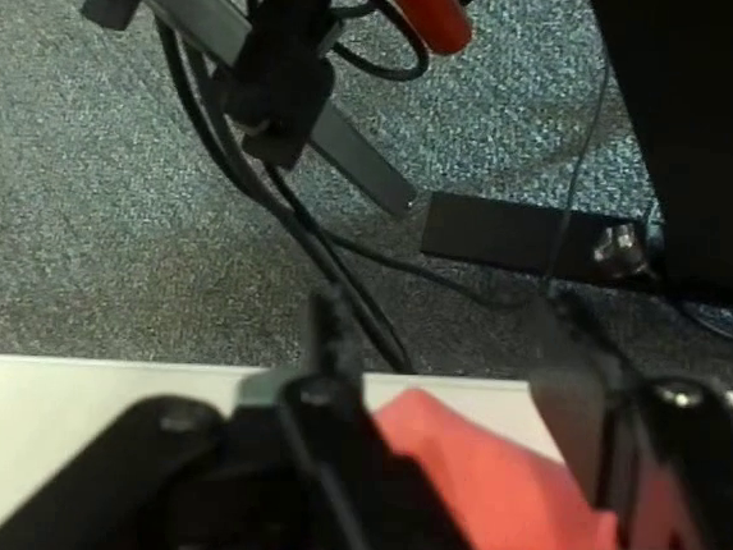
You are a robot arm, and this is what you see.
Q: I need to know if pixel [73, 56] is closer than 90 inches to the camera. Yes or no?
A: Yes
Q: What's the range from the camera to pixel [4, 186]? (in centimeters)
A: 141.7 centimeters
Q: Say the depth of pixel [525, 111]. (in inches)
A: 41.1 inches
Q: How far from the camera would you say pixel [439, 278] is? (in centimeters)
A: 101.0 centimeters
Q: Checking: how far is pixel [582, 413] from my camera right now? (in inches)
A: 6.1 inches
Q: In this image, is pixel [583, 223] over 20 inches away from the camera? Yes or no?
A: Yes
